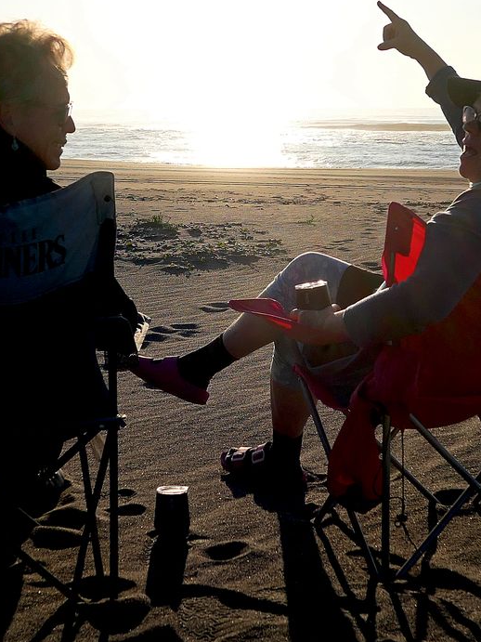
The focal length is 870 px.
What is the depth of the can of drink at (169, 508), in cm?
337.7
